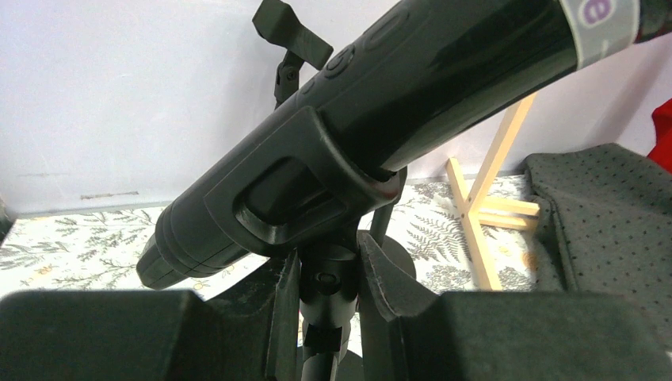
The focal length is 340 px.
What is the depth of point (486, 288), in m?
0.378
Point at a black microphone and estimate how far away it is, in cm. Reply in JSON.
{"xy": [451, 57], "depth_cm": 6.6}
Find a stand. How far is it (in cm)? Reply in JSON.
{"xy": [472, 202], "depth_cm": 45.0}
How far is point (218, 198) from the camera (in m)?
0.097
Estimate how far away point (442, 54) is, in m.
0.066
